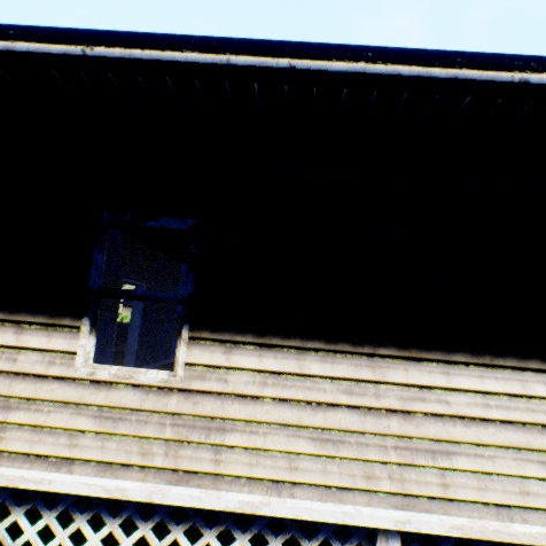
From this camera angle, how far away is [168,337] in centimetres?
1158

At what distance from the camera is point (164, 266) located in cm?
1078

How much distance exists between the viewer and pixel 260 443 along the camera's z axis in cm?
337

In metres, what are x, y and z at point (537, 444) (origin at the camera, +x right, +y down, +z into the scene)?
(2.38, 1.54, 3.21)

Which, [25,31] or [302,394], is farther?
[302,394]

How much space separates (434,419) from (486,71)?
112 inches

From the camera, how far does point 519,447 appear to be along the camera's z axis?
127 inches

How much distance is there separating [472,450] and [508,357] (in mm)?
908

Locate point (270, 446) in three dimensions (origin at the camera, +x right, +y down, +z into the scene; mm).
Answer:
(-20, 1592, 3364)

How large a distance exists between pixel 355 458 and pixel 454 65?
3.23 metres

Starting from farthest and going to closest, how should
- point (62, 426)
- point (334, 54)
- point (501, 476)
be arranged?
point (62, 426) → point (501, 476) → point (334, 54)

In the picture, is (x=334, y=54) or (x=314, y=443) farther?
(x=314, y=443)

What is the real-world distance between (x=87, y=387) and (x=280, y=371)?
183 cm

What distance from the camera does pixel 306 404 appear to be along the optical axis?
134 inches

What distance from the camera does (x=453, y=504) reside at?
320cm

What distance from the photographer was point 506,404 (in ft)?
10.8

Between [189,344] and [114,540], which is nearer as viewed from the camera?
[189,344]

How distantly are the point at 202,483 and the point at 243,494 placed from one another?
1.28 feet

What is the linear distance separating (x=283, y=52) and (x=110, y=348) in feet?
24.0

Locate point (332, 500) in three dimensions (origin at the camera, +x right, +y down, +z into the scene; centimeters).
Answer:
(53, 204, 327)

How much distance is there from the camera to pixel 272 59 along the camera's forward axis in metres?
2.53

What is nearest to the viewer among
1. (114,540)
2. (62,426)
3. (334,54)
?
(334,54)

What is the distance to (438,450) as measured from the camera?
10.7 ft
